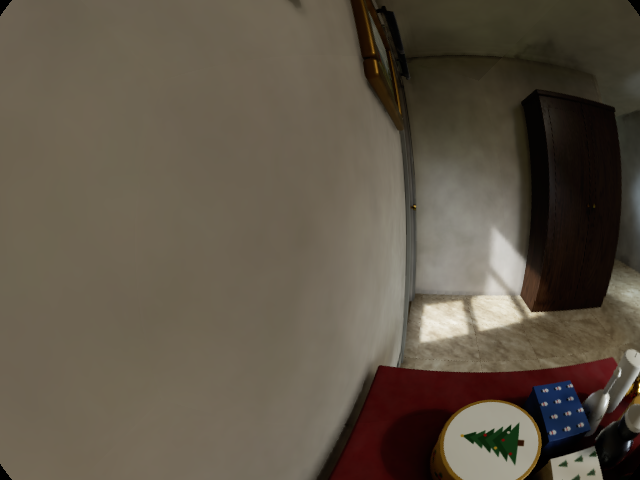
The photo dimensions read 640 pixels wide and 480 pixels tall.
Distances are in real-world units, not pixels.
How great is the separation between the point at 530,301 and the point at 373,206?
224.8cm

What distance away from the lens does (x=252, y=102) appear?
0.133 meters

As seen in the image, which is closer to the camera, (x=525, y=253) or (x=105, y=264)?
(x=105, y=264)

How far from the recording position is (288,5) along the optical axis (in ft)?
0.507

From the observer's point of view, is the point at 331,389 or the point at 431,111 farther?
the point at 431,111

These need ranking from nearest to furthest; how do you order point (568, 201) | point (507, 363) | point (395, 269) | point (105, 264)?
1. point (105, 264)
2. point (395, 269)
3. point (507, 363)
4. point (568, 201)

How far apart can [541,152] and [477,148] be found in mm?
630

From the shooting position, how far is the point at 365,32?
15.08 inches

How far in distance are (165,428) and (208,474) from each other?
0.192ft

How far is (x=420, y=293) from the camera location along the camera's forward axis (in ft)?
7.503

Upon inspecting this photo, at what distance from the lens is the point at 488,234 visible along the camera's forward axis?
73.06 inches

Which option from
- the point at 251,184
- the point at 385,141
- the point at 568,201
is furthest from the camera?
the point at 568,201

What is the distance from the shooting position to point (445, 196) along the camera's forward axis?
1.969m

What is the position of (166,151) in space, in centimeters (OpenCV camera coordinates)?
(-6.9, -4.0, 8.5)

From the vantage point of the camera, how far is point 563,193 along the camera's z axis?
114.7 centimetres

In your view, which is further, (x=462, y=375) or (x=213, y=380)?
(x=462, y=375)

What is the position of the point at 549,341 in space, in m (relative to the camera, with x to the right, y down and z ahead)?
(1.757, 0.777, 1.063)

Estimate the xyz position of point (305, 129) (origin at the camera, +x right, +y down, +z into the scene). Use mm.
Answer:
(-13, -101, 199)

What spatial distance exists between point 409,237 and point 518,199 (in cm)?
152.7

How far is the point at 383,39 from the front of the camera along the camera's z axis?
2.390 feet

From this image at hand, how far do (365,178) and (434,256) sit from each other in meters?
2.063

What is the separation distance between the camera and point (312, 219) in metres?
0.215

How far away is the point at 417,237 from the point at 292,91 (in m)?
2.232
